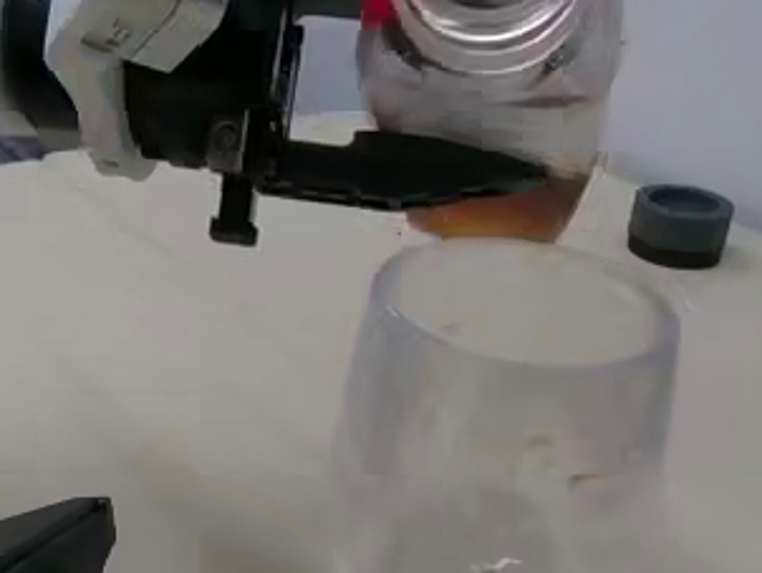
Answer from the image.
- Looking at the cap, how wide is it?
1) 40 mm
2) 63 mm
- 2) 63 mm
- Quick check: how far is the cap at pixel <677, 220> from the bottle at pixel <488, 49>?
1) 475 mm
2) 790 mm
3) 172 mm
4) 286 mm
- 1) 475 mm
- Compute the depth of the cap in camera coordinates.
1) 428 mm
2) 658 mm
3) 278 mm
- 2) 658 mm
